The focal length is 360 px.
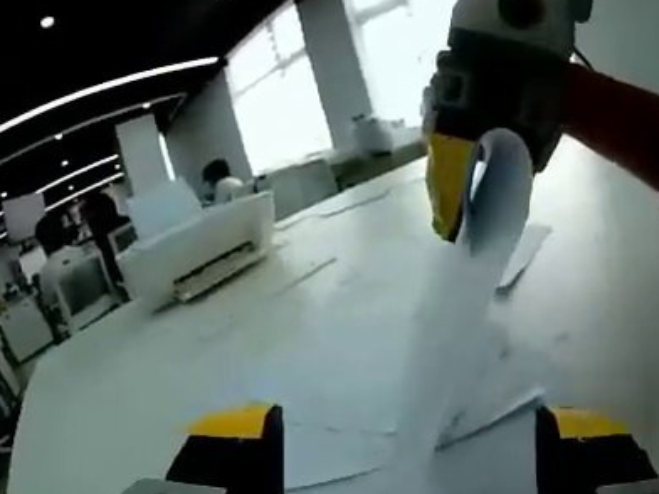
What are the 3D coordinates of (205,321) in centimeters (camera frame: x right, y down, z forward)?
(-22.4, 13.0, 59.7)

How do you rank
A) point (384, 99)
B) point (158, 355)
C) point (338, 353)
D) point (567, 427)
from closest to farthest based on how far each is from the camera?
point (567, 427), point (338, 353), point (158, 355), point (384, 99)

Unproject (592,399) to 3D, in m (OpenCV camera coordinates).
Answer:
(0.181, 0.112, 0.183)

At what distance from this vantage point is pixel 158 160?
205.47 inches

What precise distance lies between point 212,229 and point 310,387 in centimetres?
60.4

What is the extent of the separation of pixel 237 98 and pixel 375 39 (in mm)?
2408

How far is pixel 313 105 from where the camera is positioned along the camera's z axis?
11.442ft

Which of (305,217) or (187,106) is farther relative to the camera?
(187,106)

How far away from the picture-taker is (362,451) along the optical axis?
0.23 m

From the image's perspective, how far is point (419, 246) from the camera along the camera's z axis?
592mm

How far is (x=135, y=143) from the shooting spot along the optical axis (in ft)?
16.20

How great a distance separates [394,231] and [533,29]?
0.58m

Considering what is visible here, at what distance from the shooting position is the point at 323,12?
111.32 inches

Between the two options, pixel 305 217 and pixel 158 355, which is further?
pixel 305 217

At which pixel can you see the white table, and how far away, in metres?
(137, 397), 0.411 metres

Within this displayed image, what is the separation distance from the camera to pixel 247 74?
4112 millimetres

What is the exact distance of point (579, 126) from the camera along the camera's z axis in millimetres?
213

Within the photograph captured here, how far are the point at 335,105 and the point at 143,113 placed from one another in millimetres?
3872

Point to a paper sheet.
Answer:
(464, 296)
